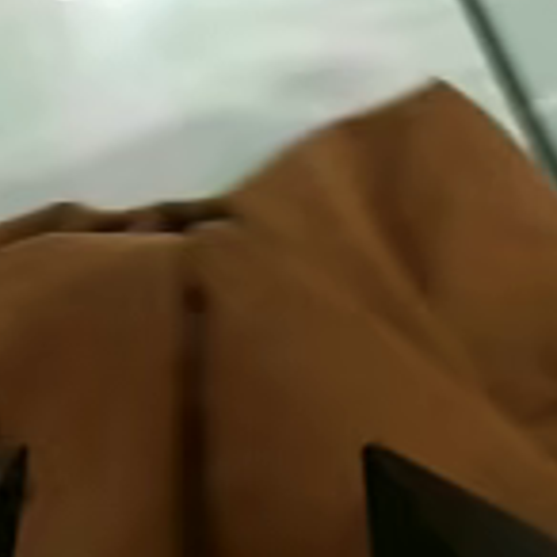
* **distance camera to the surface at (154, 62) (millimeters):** 312
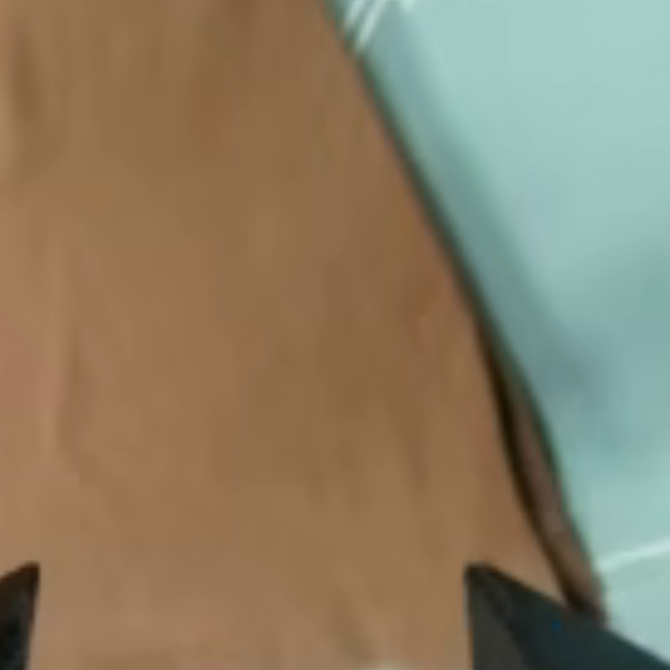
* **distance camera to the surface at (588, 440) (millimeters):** 224
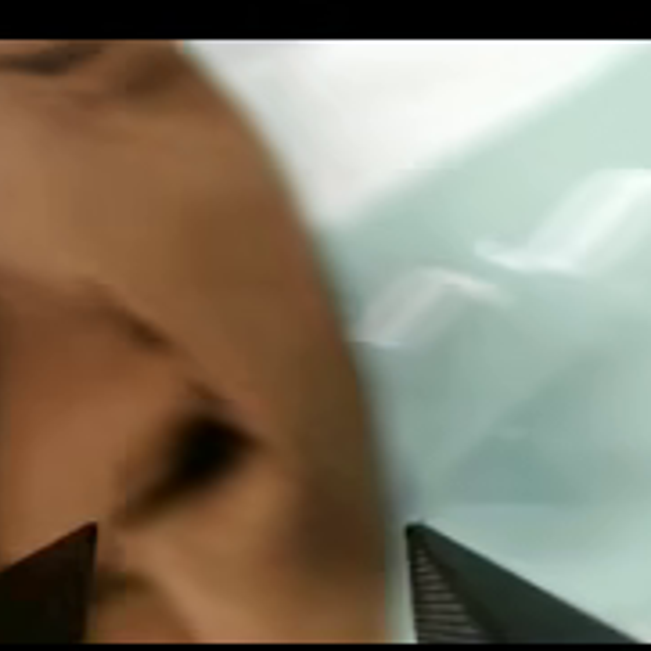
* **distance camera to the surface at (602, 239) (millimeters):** 141
